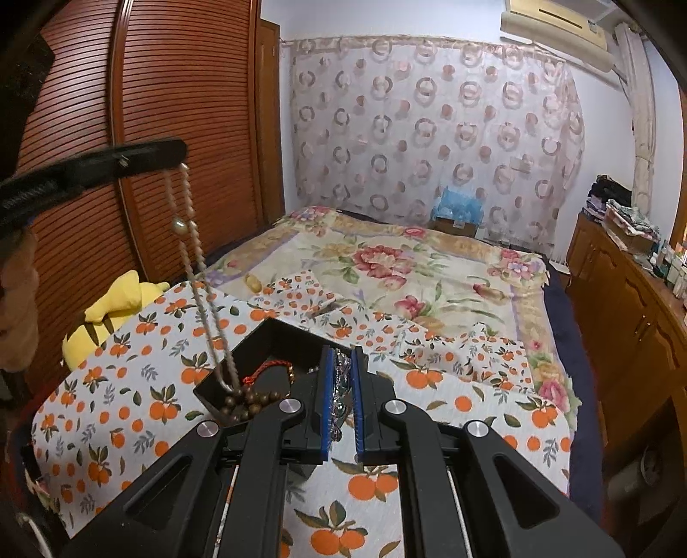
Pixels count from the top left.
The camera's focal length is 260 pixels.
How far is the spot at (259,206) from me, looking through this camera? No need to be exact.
about 133 cm
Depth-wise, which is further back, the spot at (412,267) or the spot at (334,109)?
the spot at (334,109)
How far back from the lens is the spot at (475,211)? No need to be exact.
about 168 cm
